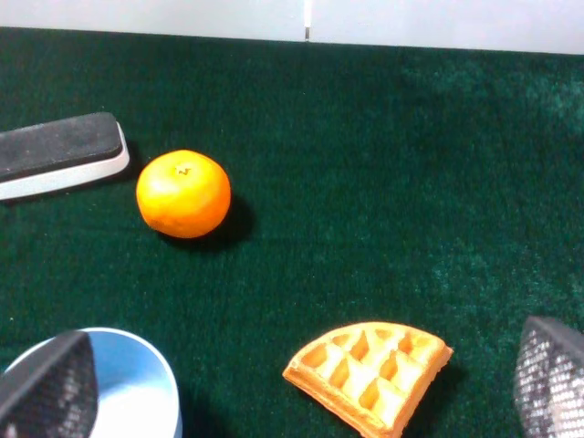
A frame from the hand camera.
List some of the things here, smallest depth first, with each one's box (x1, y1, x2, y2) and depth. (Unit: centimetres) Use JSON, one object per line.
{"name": "waffle piece", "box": [283, 321, 453, 438], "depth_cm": 35.9}
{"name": "blue white cup", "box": [83, 328, 182, 438], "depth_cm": 38.1}
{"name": "orange tangerine", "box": [136, 150, 231, 238], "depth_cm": 43.1}
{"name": "black whiteboard eraser", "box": [0, 112, 130, 200], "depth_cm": 48.2}

